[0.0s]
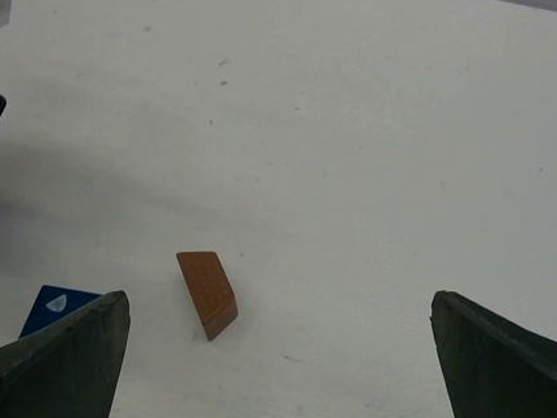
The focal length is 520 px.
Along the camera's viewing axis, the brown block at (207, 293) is 304 mm out.
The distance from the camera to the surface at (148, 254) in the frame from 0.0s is 352 mm.
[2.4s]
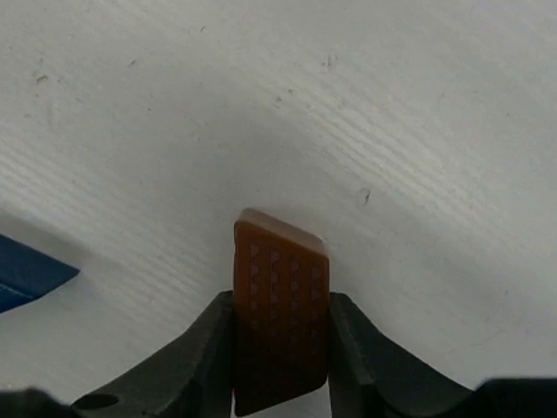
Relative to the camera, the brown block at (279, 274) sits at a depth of 128 mm.
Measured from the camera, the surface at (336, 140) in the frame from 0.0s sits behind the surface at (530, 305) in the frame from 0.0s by 82 mm.
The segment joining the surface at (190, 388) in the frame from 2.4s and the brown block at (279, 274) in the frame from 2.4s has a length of 52 mm.
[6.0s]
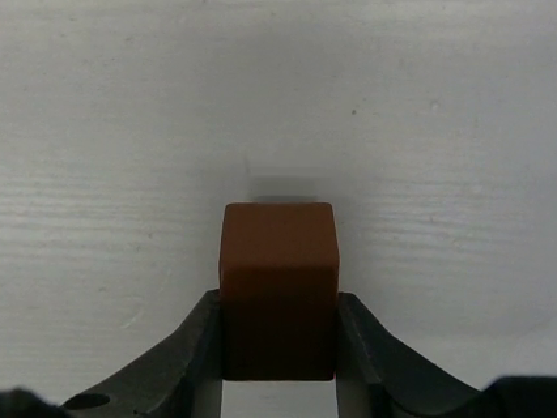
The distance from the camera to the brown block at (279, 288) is 124 mm.
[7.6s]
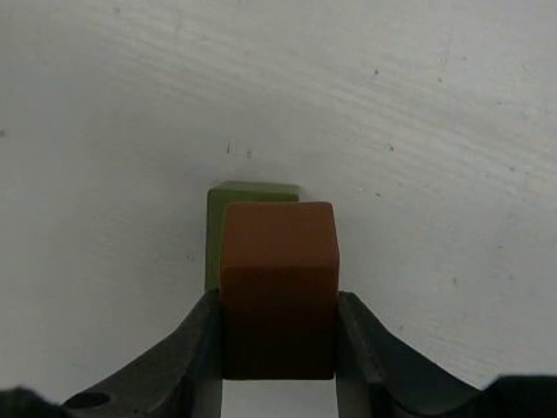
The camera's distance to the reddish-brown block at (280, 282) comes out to 125 mm.
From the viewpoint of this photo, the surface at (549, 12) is 176 mm away.
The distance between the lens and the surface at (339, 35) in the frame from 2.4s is 147 mm.
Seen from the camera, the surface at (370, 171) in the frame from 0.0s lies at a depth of 391 mm.
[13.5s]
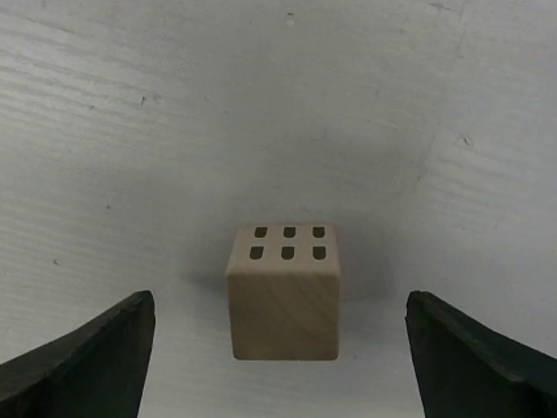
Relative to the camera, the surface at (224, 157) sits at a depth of 146 mm.
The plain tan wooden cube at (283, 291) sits 127 mm from the camera.
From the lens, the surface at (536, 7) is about 125 mm away.
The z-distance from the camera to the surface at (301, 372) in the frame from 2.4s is 129 mm.
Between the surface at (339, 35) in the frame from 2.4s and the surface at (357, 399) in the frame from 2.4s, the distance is 106 mm.
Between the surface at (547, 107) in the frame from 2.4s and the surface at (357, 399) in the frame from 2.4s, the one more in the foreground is the surface at (357, 399) in the frame from 2.4s.
